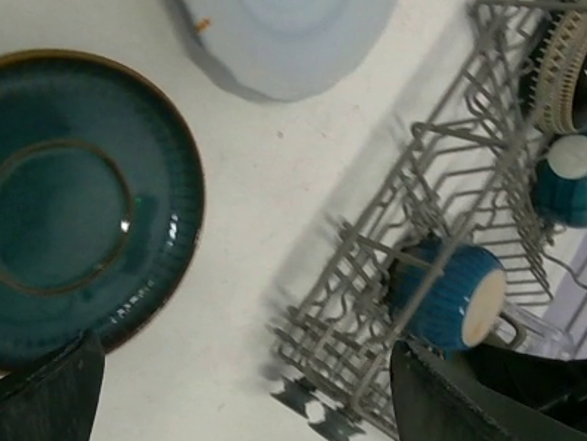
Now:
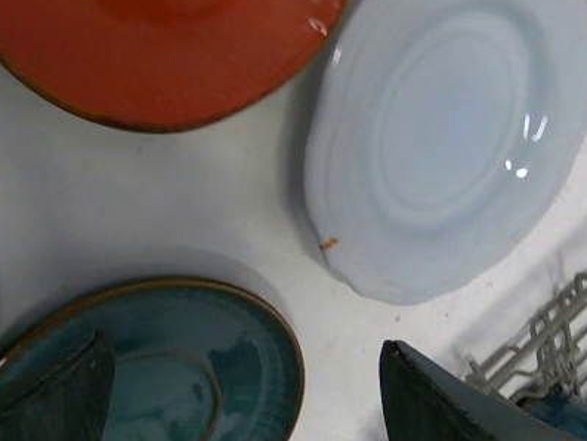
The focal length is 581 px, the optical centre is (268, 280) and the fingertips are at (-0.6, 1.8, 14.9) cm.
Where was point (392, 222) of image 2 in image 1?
[258, 20]
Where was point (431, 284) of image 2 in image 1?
[303, 84]
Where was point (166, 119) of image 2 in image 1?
out of view
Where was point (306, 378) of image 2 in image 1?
[206, 184]
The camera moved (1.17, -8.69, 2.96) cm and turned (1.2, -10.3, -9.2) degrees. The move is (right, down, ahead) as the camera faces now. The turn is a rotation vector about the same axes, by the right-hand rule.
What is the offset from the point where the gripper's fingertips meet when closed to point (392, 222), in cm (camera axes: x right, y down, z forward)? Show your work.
Match in image 1: (258, 20)
Lens distortion: small
With the camera's turn undone = (258, 20) rotated by (-1.2, 10.3, 9.2) degrees = (404, 40)
Disparity in y = 40 - 222 = -182 px
Pixels from centre = 40 - 280 = -240 px
Depth = (focal length · move down - pixels from centre · move ahead) / disparity = (581 · (-8.69) - (-240) · 2.96) / (-182) = (-5048.89 - (-710.4)) / (-182) = -4338.49 / (-182) = 23.8 cm
Right of the camera = (x - centre x) · depth / focal length = (392 - 268) · 23.8 / 581 = 5.1 cm
Down from the camera = (y - centre y) · depth / focal length = (222 - 280) · 23.8 / 581 = -2.4 cm
Offset = (right, down, depth) - fingertips = (5.1, -2.4, 23.8) - (-0.6, 1.8, 14.9) = (5.7, -4.2, 8.9) cm
Between the fingers? no
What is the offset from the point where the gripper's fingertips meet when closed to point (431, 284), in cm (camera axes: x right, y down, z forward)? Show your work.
Match in image 1: (303, 84)
Lens distortion: small
With the camera's turn undone = (303, 84) rotated by (-1.2, 10.3, 9.2) degrees = (440, 108)
Disparity in y = 108 - 284 = -176 px
Pixels from centre = 108 - 280 = -172 px
Depth = (focal length · move down - pixels from centre · move ahead) / disparity = (581 · (-8.69) - (-172) · 2.96) / (-176) = (-5048.89 - (-509.12)) / (-176) = -4539.77 / (-176) = 25.8 cm
Right of the camera = (x - centre x) · depth / focal length = (431 - 268) · 25.8 / 581 = 7.2 cm
Down from the camera = (y - centre y) · depth / focal length = (284 - 280) · 25.8 / 581 = 0.2 cm
Offset = (right, down, depth) - fingertips = (7.2, 0.2, 25.8) - (-0.6, 1.8, 14.9) = (7.8, -1.6, 10.9) cm
Between the fingers? no
